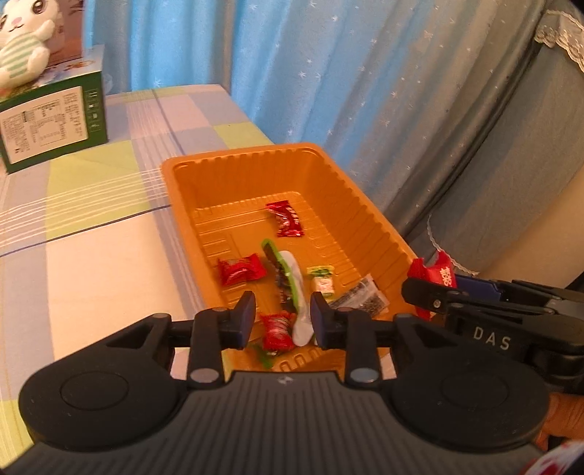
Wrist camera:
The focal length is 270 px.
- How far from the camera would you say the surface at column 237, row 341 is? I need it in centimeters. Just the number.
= 9.2
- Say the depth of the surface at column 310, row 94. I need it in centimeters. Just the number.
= 71.3
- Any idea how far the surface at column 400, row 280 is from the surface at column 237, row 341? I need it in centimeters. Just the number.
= 23.5
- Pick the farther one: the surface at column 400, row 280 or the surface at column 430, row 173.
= surface at column 430, row 173
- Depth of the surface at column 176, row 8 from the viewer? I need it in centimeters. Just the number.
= 47.7
